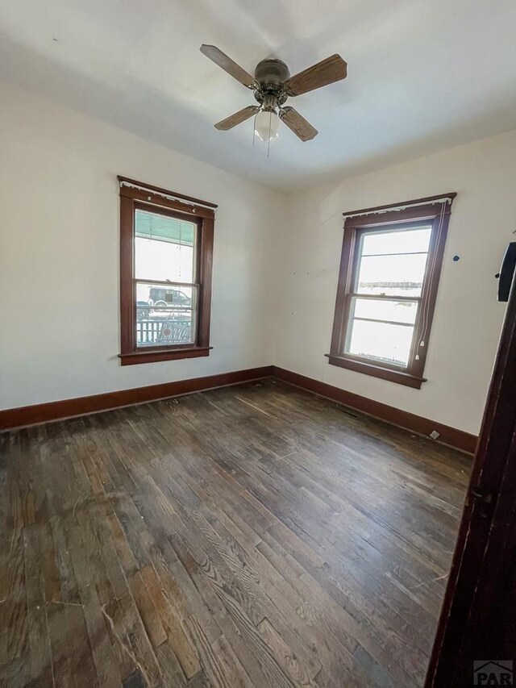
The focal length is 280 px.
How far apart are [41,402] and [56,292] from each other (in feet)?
3.41

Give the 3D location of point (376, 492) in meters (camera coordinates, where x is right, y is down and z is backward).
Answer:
(0.85, 1.06, -2.01)

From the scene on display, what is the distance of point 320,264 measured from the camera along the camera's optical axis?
3791mm

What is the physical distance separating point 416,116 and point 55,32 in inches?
97.7

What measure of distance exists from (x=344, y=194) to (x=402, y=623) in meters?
3.80

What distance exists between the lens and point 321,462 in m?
2.32

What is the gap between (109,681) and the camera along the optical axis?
0.95m

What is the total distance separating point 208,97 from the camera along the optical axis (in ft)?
6.95

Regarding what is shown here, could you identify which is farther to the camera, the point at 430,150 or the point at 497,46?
the point at 430,150

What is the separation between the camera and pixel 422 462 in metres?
2.41

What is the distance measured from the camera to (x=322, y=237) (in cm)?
374

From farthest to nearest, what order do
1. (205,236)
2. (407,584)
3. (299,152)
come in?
(205,236) > (299,152) > (407,584)

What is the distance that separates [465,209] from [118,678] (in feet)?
12.1

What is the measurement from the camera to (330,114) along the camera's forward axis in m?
2.21

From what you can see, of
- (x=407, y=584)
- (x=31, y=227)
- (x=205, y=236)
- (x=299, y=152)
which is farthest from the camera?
(x=205, y=236)

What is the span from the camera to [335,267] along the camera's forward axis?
3607 mm

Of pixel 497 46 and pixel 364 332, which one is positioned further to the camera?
pixel 364 332

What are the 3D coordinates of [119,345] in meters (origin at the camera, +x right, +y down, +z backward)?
(-1.49, 0.02, -3.02)

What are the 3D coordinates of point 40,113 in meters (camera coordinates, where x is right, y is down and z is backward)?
(-1.80, -1.91, -2.32)

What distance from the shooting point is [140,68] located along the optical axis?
188 cm

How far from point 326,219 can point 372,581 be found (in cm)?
363

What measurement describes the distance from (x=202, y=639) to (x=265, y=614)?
27cm

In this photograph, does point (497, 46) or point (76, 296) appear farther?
point (76, 296)
